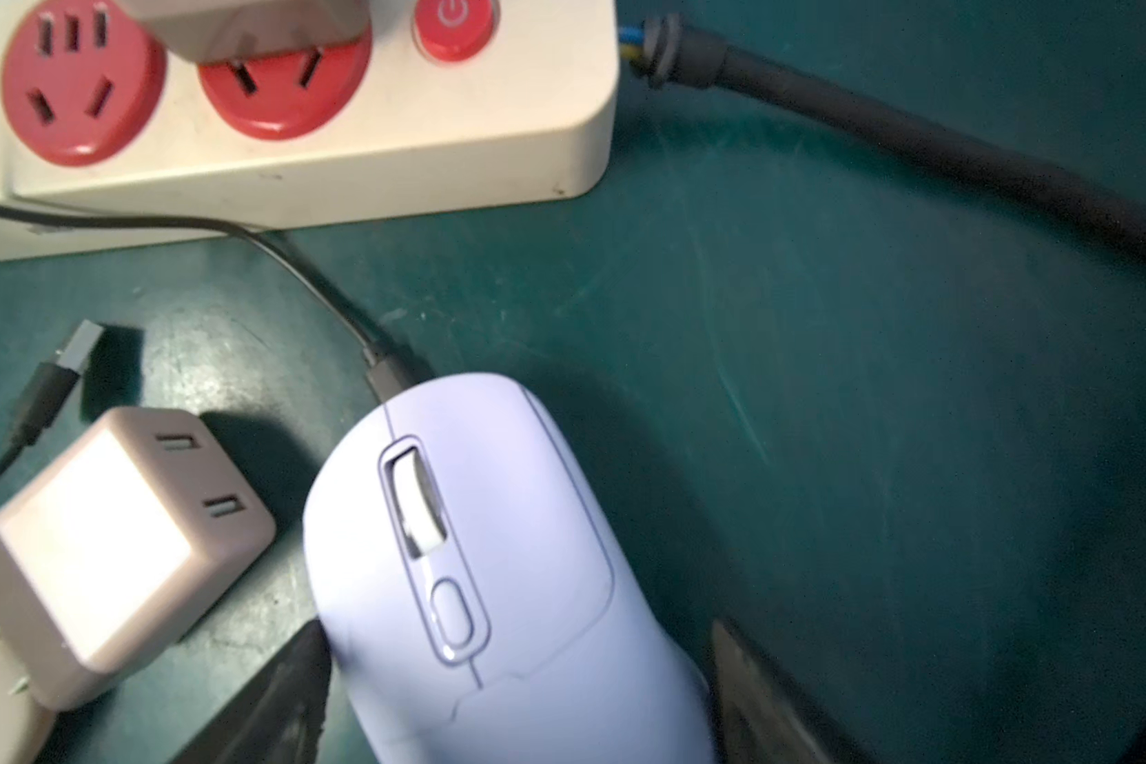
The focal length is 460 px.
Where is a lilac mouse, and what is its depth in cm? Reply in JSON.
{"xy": [490, 574], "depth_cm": 7.9}
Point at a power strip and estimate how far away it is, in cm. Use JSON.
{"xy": [304, 180], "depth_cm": 10.4}
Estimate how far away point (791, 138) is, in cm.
11.5
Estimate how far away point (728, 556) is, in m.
0.11
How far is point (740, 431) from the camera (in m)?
0.11
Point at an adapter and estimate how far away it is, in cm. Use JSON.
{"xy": [247, 29], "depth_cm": 8.8}
